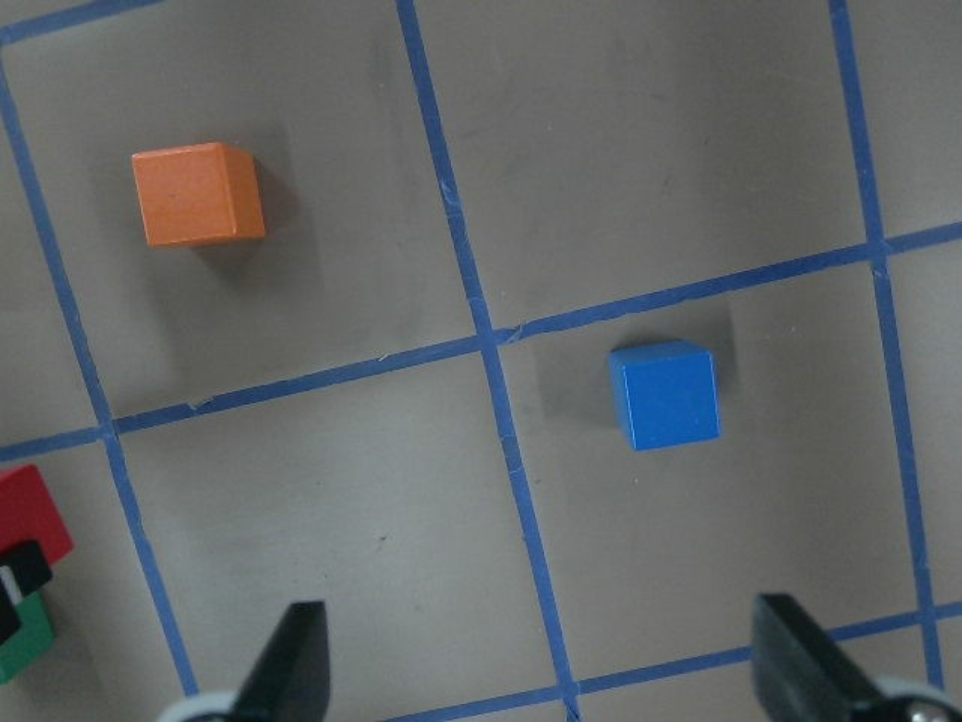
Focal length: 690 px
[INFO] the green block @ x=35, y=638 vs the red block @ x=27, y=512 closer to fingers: The red block.
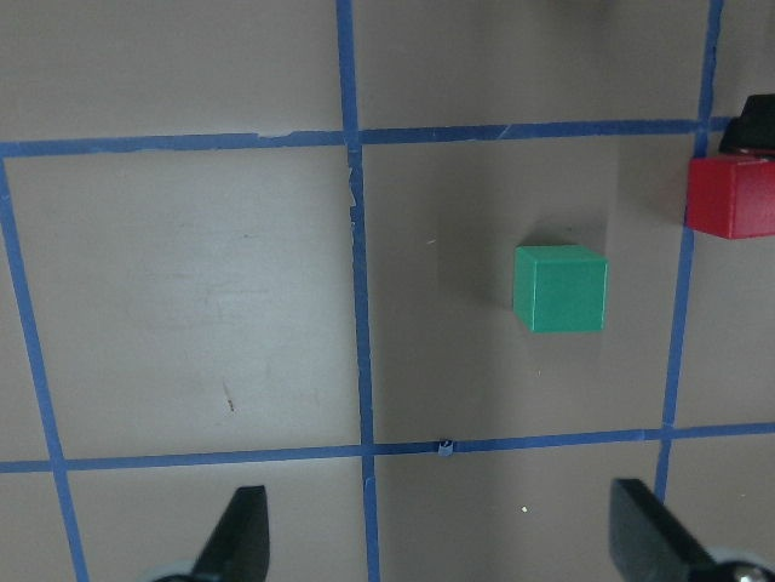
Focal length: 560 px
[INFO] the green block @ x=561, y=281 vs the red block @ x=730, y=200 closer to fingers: The green block.
